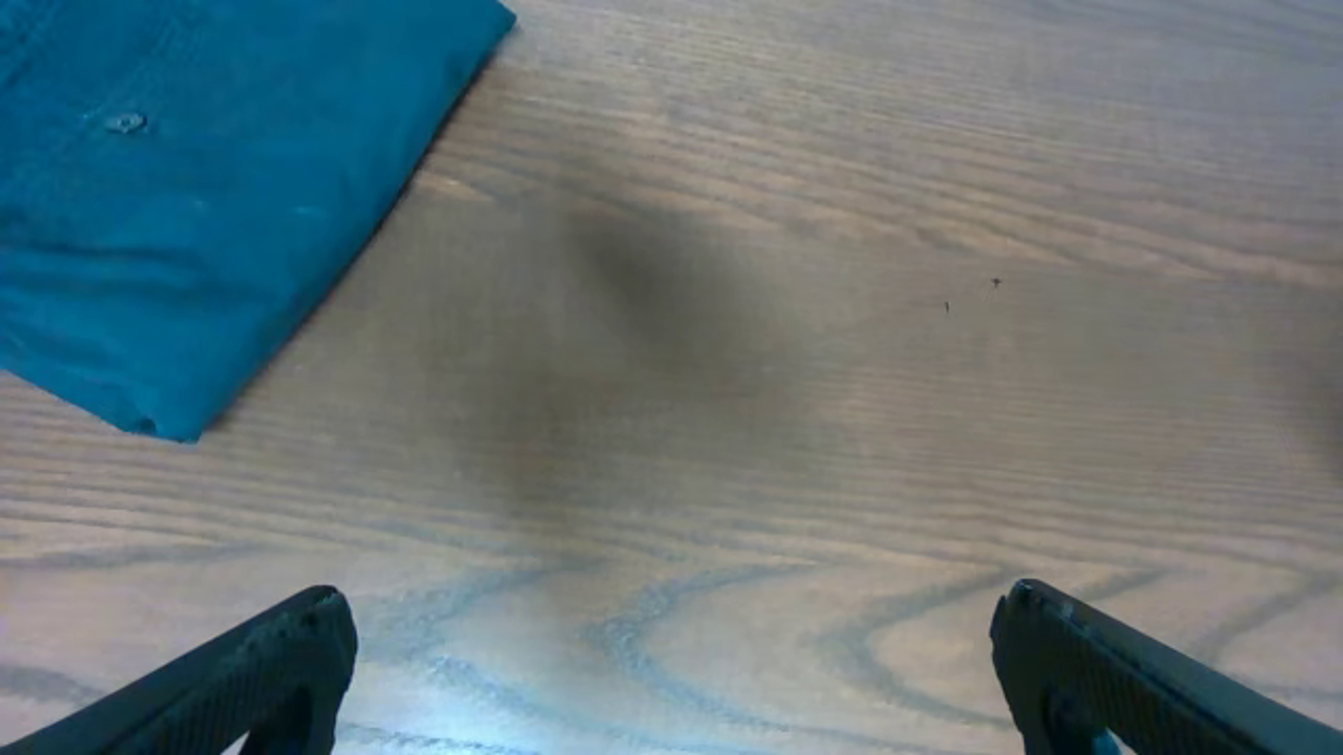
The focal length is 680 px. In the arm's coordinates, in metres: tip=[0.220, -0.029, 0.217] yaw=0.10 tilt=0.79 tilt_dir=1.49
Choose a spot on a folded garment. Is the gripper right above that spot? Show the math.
Folded garment: at (231, 179)
Spot straight below the gripper: (584, 606)
Gap right in the picture: about -0.167 m
Gap up in the picture: about 0.179 m
Picture right, in the arm's axes = (cos(yaw), sin(yaw)) = (cos(0.10), sin(0.10)) = (0.995, 0.100)
Picture up, in the arm's axes = (-sin(yaw), cos(yaw)) = (-0.100, 0.995)
Move = gap right * picture right + gap up * picture up = -0.167 * (0.995, 0.100) + 0.179 * (-0.100, 0.995) = (-0.184, 0.161) m
New position = tip + move = (0.220, -0.029) + (-0.184, 0.161) = (0.036, 0.132) m
Length of the move = sqrt((-0.184)^2 + 0.161^2) = 0.244 m
Lined up (within 0.02 m)? 0.244 >= 0.02, so no
